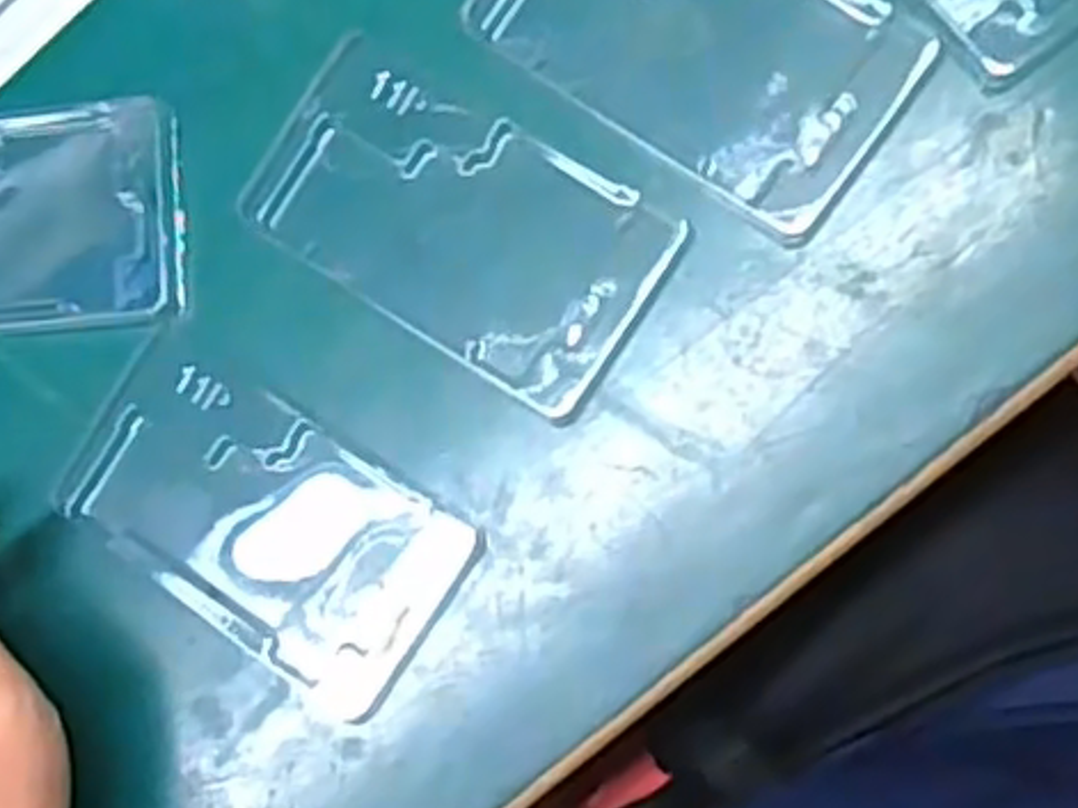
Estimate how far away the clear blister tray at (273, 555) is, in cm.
43.3
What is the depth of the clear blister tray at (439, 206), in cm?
42.5
